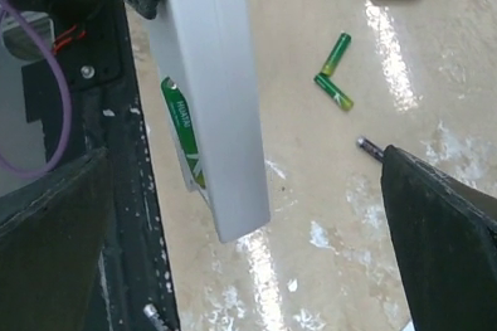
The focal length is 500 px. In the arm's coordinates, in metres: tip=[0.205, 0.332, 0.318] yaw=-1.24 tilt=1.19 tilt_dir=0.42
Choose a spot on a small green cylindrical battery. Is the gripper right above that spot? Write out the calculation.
Small green cylindrical battery: at (322, 81)
Going straight down, the gripper lands at: (245, 157)
Gap right in the picture ≈ 0.002 m
Gap up in the picture ≈ 0.123 m
Picture right, in the arm's axes = (cos(yaw), sin(yaw)) = (cos(-1.24), sin(-1.24)) = (0.325, -0.946)
Picture up, in the arm's axes = (-sin(yaw), cos(yaw)) = (0.946, 0.325)
Move = gap right * picture right + gap up * picture up = 0.002 * (0.325, -0.946) + 0.123 * (0.946, 0.325) = (0.117, 0.038) m
Goal = tip + move = (0.205, 0.332) + (0.117, 0.038) = (0.322, 0.370) m
Distance to move = sqrt(0.117^2 + 0.038^2) = 0.123 m
Lined up (within 0.02 m)? 0.123 >= 0.02, so no
